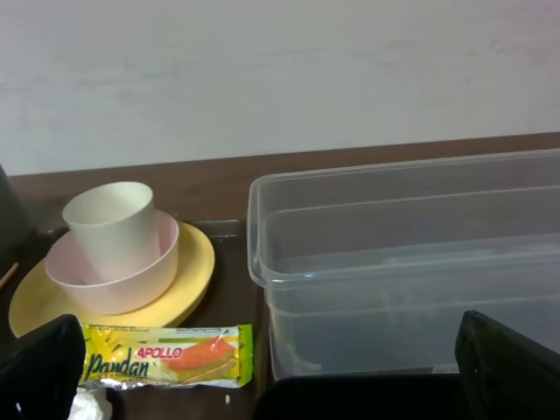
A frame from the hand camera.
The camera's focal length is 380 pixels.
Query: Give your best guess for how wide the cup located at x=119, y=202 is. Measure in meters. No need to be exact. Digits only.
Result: 0.07
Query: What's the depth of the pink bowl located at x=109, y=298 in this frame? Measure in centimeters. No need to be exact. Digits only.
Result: 31
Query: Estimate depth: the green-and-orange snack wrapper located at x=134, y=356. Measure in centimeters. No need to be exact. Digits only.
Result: 27
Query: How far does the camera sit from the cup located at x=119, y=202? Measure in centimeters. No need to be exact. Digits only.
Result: 35
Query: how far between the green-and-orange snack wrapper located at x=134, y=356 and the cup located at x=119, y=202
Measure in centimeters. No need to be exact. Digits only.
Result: 14
